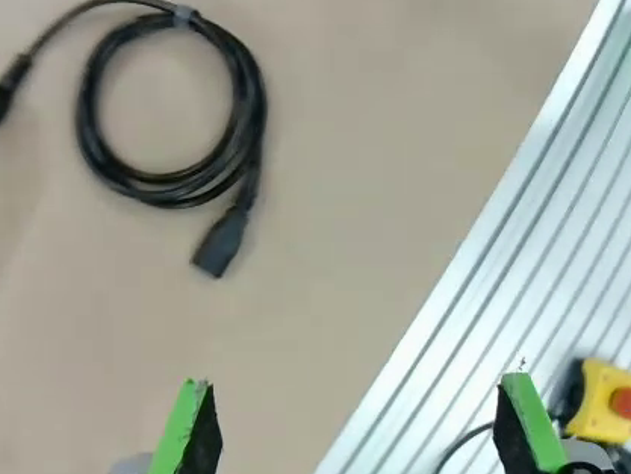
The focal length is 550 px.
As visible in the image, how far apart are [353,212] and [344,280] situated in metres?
0.047

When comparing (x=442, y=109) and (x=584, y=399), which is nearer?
(x=442, y=109)

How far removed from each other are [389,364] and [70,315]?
1.022 ft

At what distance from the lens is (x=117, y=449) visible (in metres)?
0.365

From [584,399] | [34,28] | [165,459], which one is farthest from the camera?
[584,399]

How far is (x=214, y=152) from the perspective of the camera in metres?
0.353

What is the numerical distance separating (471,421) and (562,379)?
11.6 cm

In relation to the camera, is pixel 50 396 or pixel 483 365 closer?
pixel 50 396

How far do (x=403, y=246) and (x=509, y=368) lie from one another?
0.260m

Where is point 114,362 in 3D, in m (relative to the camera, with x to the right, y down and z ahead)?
(-0.142, 0.087, 0.362)

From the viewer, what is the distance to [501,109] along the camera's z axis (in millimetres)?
379

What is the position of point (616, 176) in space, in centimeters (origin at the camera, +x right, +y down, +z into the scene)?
(33.5, -7.0, 54.7)

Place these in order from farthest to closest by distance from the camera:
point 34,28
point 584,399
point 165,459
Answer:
point 584,399 → point 34,28 → point 165,459

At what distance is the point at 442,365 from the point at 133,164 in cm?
36.0

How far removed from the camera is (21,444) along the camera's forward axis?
0.357 m

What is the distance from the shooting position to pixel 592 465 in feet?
0.320

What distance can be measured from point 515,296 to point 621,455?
0.815ft

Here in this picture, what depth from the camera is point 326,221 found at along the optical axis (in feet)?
1.218

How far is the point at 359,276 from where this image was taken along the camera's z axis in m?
0.376

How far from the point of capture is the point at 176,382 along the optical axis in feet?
1.204

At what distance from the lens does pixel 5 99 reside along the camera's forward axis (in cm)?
32.8

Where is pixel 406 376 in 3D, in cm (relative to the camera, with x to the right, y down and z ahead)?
(9.1, 14.1, 53.7)

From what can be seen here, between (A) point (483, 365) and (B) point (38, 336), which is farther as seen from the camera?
(A) point (483, 365)
